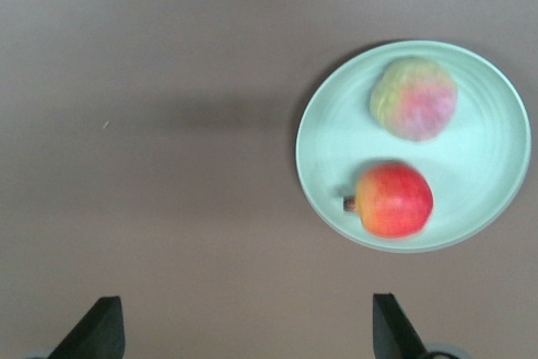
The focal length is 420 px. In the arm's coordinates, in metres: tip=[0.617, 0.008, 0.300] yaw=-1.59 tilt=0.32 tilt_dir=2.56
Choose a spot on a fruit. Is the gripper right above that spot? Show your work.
Fruit: pixel (394, 199)
Going straight down, the gripper lands at: (309, 103)
Offset right in the image ≈ 0.085 m
Offset up in the image ≈ -0.080 m
Image right, in the arm's axes = (cos(yaw), sin(yaw)) = (cos(-1.59), sin(-1.59)) = (-0.019, -1.000)
Image up, in the arm's axes = (-sin(yaw), cos(yaw)) = (1.000, -0.019)
Move = offset right * image right + offset up * image up = 0.085 * (-0.019, -1.000) + (-0.080) * (1.000, -0.019) = (-0.082, -0.083) m
Goal = tip + move = (0.617, 0.008) + (-0.082, -0.083) = (0.535, -0.075) m
Length of the move = sqrt((-0.082)^2 + (-0.083)^2) = 0.117 m
Lined up (within 0.02 m)? 0.117 >= 0.02, so no
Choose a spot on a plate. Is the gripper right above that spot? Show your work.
Plate: pixel (474, 166)
Going straight down, the gripper lands at: (309, 103)
Offset right in the image ≈ 0.169 m
Offset up in the image ≈ -0.067 m
Image right, in the arm's axes = (cos(yaw), sin(yaw)) = (cos(-1.59), sin(-1.59)) = (-0.019, -1.000)
Image up, in the arm's axes = (-sin(yaw), cos(yaw)) = (1.000, -0.019)
Move = offset right * image right + offset up * image up = 0.169 * (-0.019, -1.000) + (-0.067) * (1.000, -0.019) = (-0.070, -0.168) m
Goal = tip + move = (0.617, 0.008) + (-0.070, -0.168) = (0.547, -0.160) m
Length of the move = sqrt((-0.070)^2 + (-0.168)^2) = 0.182 m
Lined up (within 0.02 m)? 0.182 >= 0.02, so no
